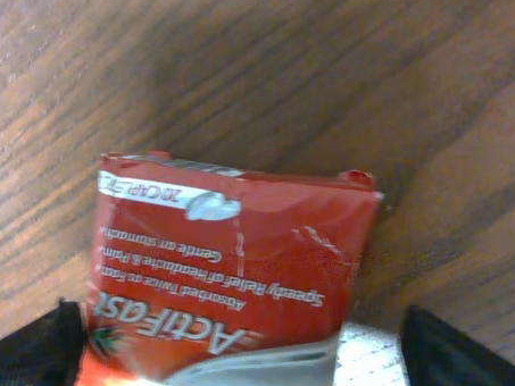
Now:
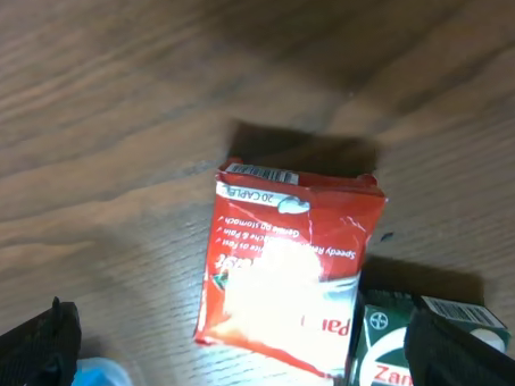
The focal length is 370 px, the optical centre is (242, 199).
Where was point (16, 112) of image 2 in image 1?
out of view
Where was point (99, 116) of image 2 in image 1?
[46, 278]
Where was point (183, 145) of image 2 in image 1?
hidden
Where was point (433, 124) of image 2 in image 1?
out of view
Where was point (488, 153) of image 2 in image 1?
out of view
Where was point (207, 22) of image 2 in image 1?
[166, 137]
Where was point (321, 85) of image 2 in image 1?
hidden
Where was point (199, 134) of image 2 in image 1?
hidden
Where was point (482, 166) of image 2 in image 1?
out of view
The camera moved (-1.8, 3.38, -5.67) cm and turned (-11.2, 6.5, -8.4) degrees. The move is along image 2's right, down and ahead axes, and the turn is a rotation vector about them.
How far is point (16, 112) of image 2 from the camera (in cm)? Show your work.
Same point in image 1: out of view, so can't triangulate
Depth ~ 19.4 cm
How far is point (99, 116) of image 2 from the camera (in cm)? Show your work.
Same point in image 1: (46, 278)
Lens distortion: small
Without the rotation = (46, 278) rotated by (11.2, -6.5, 8.4) degrees = (-13, 174)
Shift in x = -13 - 99 = -112 px
Pixels from centre = -13 - 242 = -255 px
Depth = (focal length * move right - pixels from centre * move ahead) / shift = (370 * (-1.8) - (-255) * (-5.67)) / (-112) = (-666 - 1445.85) / (-112) = -2111.85 / (-112) = 18.9 cm
